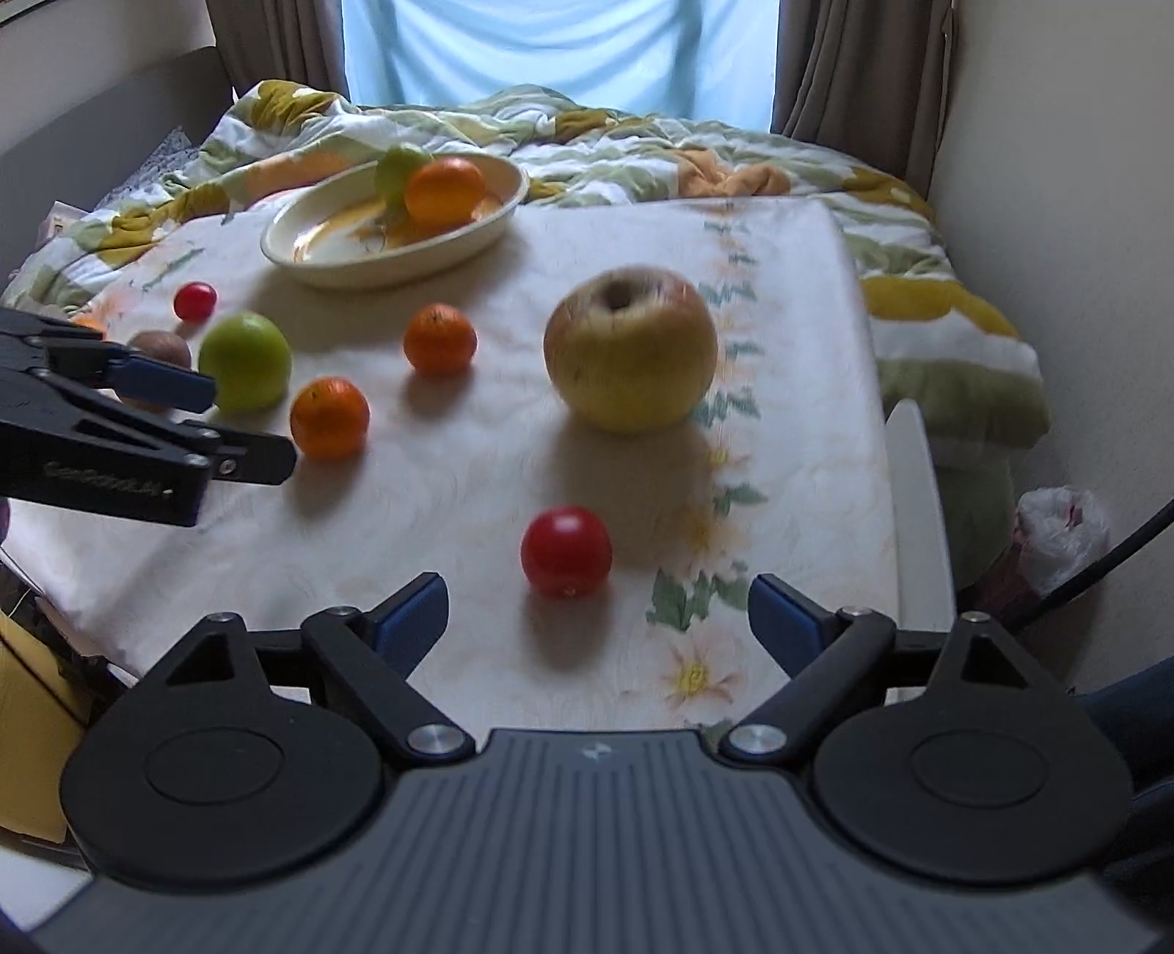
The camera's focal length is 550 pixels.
Q1. the red tomato located at 564,544 how wide
Use centimetres.
A1. 3.0

Q2. Which is nearer in depth, the green fruit located at 246,356 or the red tomato located at 564,544?
A2. red tomato

Q3. Guess how far the bowl located at 332,236 is from the lens. Use centimetres.
A3. 35.7

Q4. How long would a straight line from the bowl located at 332,236 to the red tomato located at 564,544 be in centimetres?
A4. 32.7

